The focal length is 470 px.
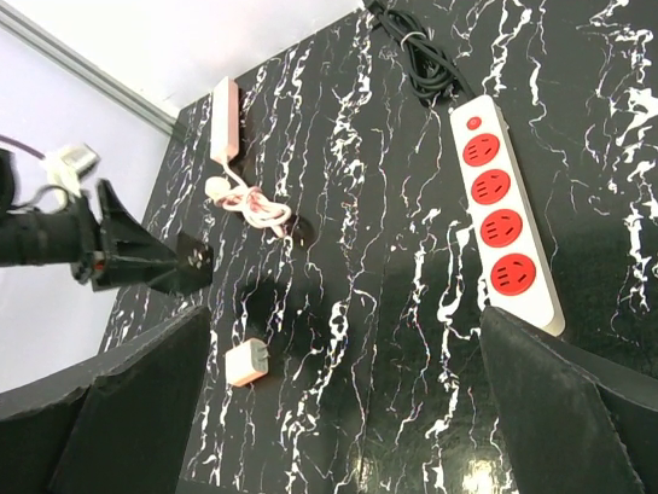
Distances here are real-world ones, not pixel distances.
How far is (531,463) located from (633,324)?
28.2 cm

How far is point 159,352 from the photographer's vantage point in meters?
0.112

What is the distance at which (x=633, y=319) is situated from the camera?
329 millimetres

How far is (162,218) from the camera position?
0.890m

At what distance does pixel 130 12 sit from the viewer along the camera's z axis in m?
0.838

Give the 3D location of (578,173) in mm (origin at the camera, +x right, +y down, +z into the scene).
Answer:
(218, -64, 403)

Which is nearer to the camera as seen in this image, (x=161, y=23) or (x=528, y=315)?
(x=528, y=315)

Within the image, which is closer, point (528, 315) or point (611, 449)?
point (611, 449)

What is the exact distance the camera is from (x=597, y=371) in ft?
0.289

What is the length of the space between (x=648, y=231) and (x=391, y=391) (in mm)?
251

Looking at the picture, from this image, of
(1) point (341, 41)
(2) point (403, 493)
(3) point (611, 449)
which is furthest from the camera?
(1) point (341, 41)

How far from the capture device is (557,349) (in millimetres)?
101

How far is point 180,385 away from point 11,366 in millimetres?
837

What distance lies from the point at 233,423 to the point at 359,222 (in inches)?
10.79

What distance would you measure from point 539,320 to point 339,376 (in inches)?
8.35

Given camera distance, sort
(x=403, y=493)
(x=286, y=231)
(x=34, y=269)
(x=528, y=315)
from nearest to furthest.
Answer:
(x=528, y=315) < (x=403, y=493) < (x=286, y=231) < (x=34, y=269)

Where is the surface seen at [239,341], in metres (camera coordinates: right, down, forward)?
(-0.113, 0.119, 0.601)

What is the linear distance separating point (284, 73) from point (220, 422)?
571 mm

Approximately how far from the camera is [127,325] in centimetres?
80.5

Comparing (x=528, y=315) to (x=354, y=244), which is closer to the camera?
(x=528, y=315)

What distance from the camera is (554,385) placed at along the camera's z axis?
9.3 centimetres

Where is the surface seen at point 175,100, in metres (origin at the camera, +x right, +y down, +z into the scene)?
(-0.330, -0.315, 1.036)

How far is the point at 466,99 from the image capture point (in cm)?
52.5
